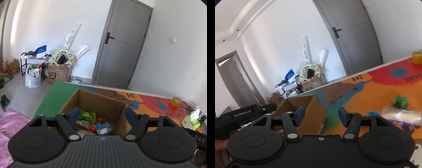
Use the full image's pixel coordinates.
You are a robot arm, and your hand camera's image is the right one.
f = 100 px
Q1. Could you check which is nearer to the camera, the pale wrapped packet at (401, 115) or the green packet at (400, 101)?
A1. Closer: the pale wrapped packet

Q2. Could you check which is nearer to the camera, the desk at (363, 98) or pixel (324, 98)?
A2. Closer: the desk at (363, 98)

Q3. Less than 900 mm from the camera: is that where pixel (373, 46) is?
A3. nope

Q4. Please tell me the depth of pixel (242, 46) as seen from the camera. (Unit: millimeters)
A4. The depth is 1891 mm.

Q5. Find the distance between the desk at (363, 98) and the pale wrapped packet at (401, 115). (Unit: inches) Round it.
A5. Straight line: 7 in.

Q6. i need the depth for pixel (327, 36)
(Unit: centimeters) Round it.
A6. Estimated at 166 cm.

